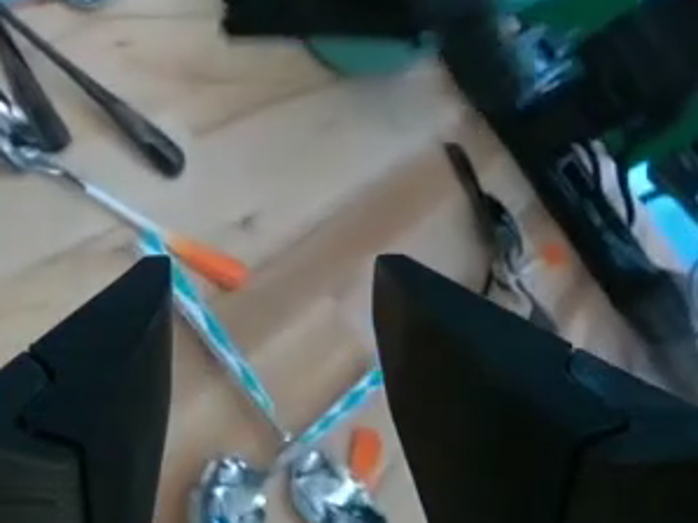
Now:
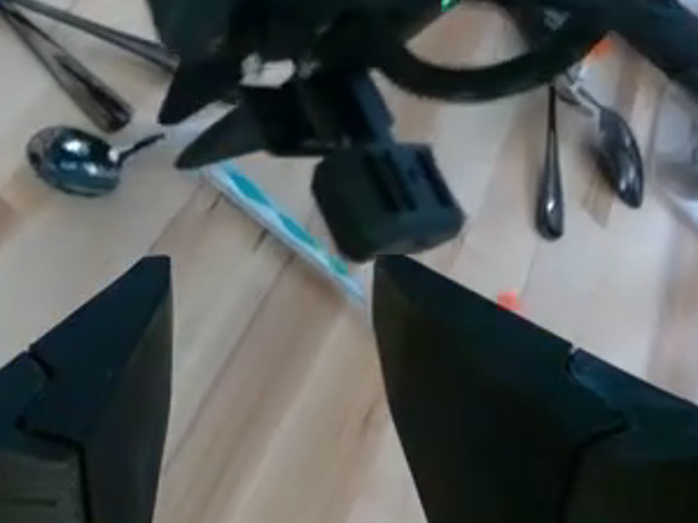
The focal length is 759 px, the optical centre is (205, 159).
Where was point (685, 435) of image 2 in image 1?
on the gripper
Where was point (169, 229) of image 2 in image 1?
[68, 251]
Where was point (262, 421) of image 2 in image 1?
hidden
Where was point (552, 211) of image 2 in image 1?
hidden
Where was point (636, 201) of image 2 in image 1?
hidden
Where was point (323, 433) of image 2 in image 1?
hidden
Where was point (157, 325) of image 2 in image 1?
on the gripper
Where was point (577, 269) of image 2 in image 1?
hidden
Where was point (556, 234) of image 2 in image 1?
hidden
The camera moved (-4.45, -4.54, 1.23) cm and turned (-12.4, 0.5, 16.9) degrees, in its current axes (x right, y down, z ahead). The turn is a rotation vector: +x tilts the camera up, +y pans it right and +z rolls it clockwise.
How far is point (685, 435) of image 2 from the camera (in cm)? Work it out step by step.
In image 1: it moves with the camera, so can't triangulate
Estimated depth ≈ 5.8 cm
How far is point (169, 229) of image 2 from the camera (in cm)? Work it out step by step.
In image 1: (68, 251)
Lens distortion: small
Corrected for the turn = (68, 251) rotated by (12.4, -0.5, -16.9) degrees = (71, 125)
Disparity in y = 125 − 229 = -104 px
Pixels from centre = 125 − 159 = -34 px
Depth = (focal length × move down − pixels from centre × move ahead) / disparity = (759 × (-4.54) − (-34) × 1.23) / (-104) = (-3445.86 − (-41.82)) / (-104) = -3404.04 / (-104) = 32.7 cm
